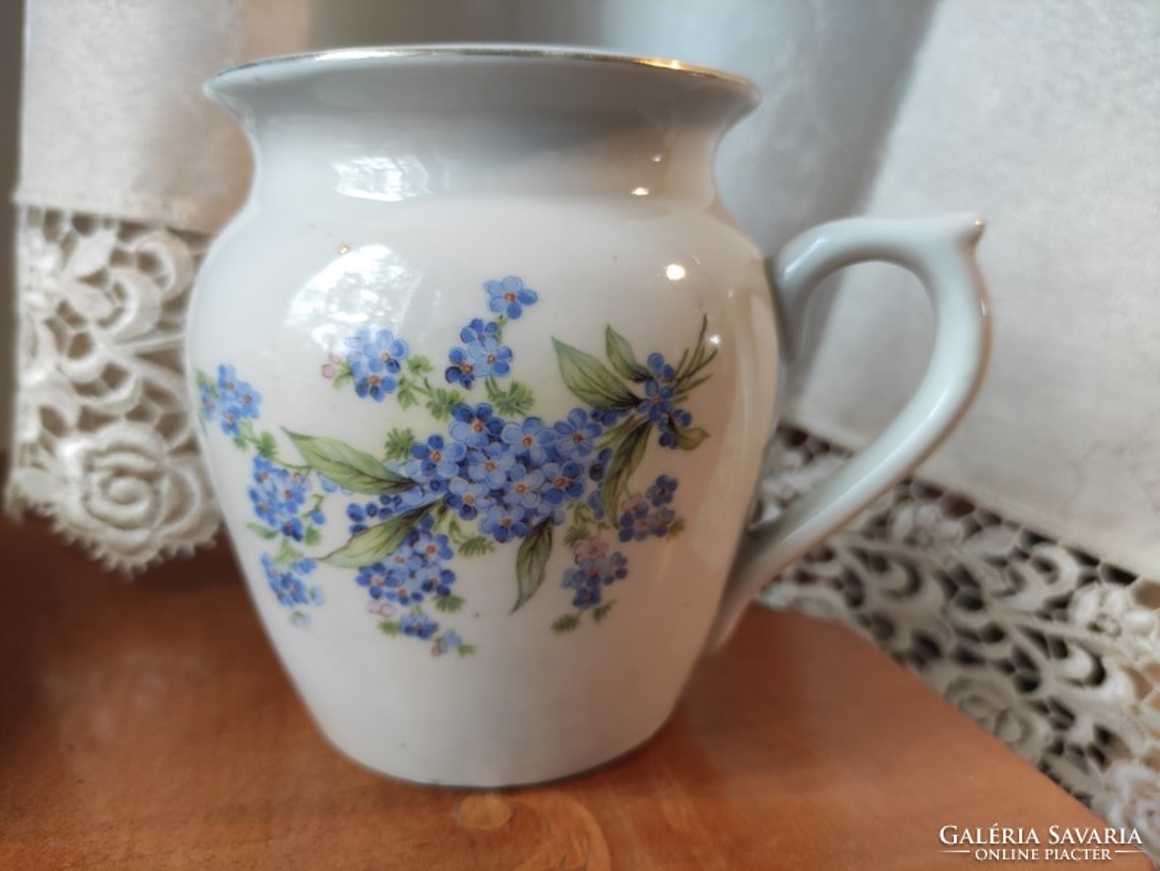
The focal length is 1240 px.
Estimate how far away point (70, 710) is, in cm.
21.4
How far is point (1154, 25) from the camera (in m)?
0.195
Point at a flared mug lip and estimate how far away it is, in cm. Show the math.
Position in the image: (468, 51)
Edges: (211, 77), (755, 86)
Size in pixels = √((755 - 211)² + (86 - 77)²) = 544 px
Actual size ≈ 7.1 cm
Depth = focal length · actual size / size in pixels = 1240 · 7.1 / 544 = 16.2 cm
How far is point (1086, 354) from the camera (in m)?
0.208
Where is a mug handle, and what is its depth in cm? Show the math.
Position in the image: (918, 415)
Edges: (715, 648), (950, 215)
Size in pixels = √((950 - 715)² + (648 - 215)²) = 493 px
Actual size ≈ 7.5 cm
Depth = focal length · actual size / size in pixels = 1240 · 7.5 / 493 = 18.9 cm
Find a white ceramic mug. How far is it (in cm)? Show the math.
Position in the image: (519, 395)
Edges: (489, 784), (542, 52)
Size in pixels = √((542 - 489)² + (784 - 52)²) = 734 px
Actual size ≈ 10.3 cm
Depth = focal length · actual size / size in pixels = 1240 · 10.3 / 734 = 17.4 cm
